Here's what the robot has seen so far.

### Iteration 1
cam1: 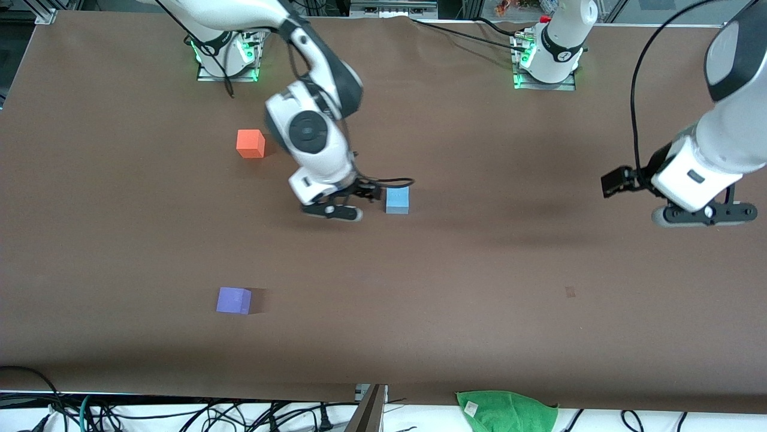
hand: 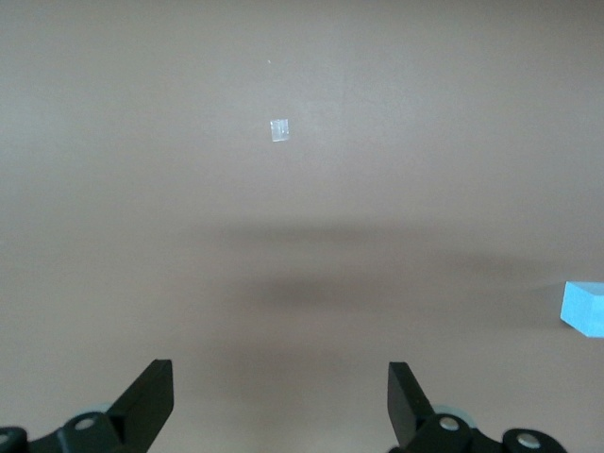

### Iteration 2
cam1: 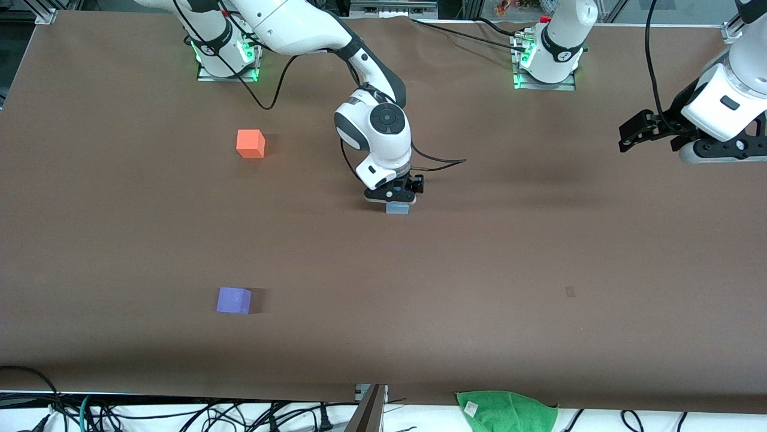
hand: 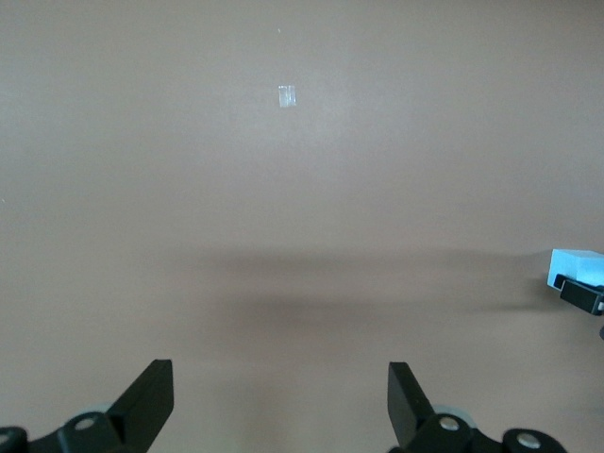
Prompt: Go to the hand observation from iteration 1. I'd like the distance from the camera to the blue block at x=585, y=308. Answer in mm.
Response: Its depth is about 518 mm.

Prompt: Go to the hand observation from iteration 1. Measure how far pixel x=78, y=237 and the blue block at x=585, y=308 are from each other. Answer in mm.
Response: 763 mm

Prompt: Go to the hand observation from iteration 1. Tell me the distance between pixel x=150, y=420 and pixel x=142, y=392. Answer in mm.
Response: Around 14 mm.

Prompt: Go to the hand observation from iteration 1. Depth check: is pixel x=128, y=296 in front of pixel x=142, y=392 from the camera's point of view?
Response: No.

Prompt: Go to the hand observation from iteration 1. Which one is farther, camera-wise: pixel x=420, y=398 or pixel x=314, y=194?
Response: It would be pixel x=314, y=194.

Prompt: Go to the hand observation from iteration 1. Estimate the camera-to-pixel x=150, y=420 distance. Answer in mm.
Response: Pixel x=150, y=420 sits about 129 mm away.

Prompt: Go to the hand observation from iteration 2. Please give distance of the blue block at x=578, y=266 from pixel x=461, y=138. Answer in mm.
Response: Around 256 mm.

